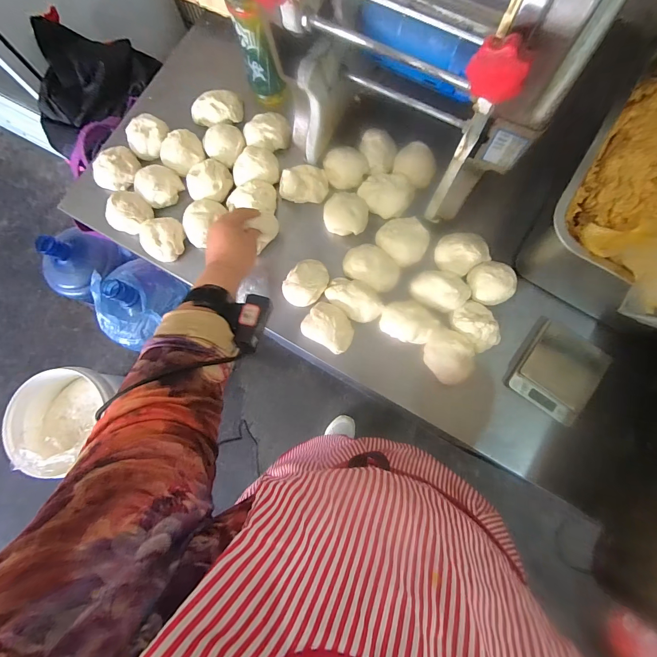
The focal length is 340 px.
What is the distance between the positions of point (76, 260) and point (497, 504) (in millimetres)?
1656

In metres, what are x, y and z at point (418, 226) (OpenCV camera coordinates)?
(0.139, -0.159, 0.531)

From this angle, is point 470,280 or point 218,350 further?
point 470,280

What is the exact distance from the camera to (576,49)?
270 millimetres

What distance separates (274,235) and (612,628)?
1.58 m

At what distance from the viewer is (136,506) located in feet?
0.65

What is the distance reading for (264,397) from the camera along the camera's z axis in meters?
1.30

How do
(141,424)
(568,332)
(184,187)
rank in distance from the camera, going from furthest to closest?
(184,187) > (568,332) > (141,424)

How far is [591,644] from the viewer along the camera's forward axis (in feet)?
3.70

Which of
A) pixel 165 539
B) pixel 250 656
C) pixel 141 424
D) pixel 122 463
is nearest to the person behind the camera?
pixel 250 656

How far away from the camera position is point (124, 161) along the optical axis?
57.3 cm

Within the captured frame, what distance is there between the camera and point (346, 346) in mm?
518

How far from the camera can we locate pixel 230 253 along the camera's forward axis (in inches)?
17.67

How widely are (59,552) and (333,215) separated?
0.50 m

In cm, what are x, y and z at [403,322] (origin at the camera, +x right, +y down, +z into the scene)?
(11.2, -0.8, 51.3)

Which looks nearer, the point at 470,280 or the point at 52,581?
the point at 52,581

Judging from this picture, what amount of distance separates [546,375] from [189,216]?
604 millimetres

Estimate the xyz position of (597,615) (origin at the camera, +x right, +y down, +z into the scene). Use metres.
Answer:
(0.883, 0.941, 1.121)

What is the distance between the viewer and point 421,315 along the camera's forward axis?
512mm

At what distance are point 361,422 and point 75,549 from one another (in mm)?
1149

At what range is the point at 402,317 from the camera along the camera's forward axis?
51.2 centimetres

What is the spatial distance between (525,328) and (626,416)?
227mm

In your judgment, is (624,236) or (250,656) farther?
(624,236)
